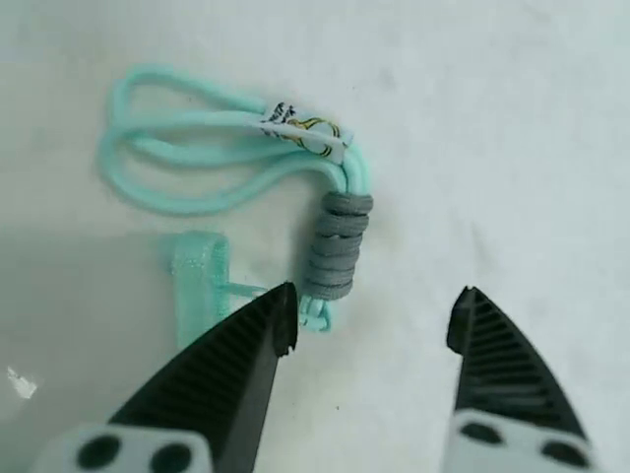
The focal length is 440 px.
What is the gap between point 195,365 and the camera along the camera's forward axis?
98mm

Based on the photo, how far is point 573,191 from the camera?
0.161 metres

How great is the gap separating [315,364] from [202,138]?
96 millimetres

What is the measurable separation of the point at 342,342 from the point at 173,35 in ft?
0.417

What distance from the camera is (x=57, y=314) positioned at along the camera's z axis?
0.173 m

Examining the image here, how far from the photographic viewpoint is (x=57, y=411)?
18.0 centimetres

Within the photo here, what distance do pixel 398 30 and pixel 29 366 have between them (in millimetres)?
190

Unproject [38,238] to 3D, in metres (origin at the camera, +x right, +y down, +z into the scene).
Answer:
(-0.108, 0.001, 0.168)

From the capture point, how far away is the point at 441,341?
0.172m

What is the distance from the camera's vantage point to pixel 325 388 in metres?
0.177

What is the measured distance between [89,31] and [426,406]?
0.187 metres

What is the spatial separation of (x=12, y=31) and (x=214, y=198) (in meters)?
0.092

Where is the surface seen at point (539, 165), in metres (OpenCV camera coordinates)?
(0.077, -0.026, 0.159)

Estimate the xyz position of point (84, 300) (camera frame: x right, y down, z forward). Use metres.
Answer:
(-0.093, 0.024, 0.172)

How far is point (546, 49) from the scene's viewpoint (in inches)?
6.00

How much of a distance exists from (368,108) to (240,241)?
6.8cm

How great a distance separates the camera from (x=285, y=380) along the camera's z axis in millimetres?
177

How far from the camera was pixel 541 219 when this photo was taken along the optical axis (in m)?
0.163
